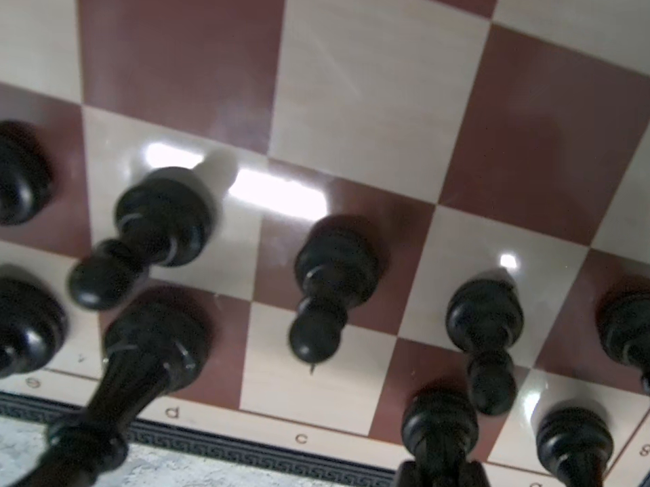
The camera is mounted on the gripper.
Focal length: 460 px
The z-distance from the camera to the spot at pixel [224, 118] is 8.4 cm.
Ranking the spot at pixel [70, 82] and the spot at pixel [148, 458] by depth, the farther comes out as the spot at pixel [148, 458].
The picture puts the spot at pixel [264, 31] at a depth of 7.5 cm.
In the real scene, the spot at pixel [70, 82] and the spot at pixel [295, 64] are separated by 3.8 cm, point to point.
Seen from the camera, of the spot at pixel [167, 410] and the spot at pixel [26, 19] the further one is the spot at pixel [167, 410].
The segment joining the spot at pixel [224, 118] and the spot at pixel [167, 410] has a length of 7.2 cm.
